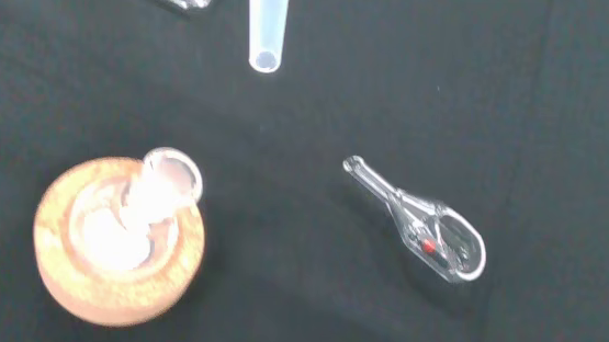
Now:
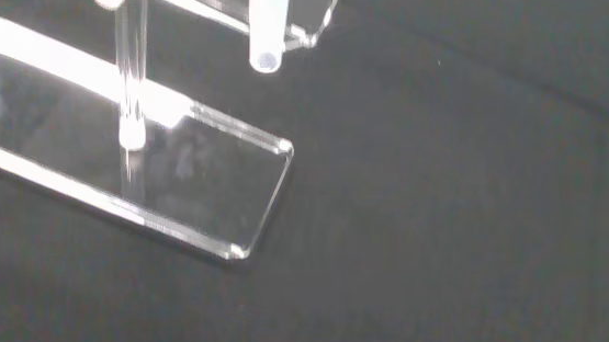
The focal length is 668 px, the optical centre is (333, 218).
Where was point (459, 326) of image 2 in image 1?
[407, 96]
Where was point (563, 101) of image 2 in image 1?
out of view
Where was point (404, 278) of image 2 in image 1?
[358, 49]
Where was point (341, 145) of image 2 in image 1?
out of view
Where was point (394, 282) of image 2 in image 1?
[348, 51]
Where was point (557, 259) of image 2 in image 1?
[502, 50]
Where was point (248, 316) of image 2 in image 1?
[206, 62]
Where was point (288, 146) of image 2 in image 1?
out of view
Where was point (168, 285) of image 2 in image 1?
[126, 23]
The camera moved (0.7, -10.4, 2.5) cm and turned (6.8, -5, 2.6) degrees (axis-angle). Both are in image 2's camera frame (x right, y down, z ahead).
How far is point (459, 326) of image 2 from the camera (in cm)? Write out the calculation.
Match in image 1: (407, 96)
Lens distortion: small
Corrected for the turn = (407, 96) rotated by (-6.8, 5, -2.6) degrees = (461, 171)
Disparity in y = 171 - 326 = -155 px
Pixels from centre = 171 - 218 = -47 px
Depth = (focal length * move down - pixels from centre * move ahead) / disparity = (668 * (-10.4) - (-47) * 2.5) / (-155) = (-6947.2 - (-117.5)) / (-155) = -6829.7 / (-155) = 44.1 cm
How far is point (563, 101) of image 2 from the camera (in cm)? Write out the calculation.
Match in image 1: out of view, so can't triangulate
Depth by eye ~ 57.5 cm
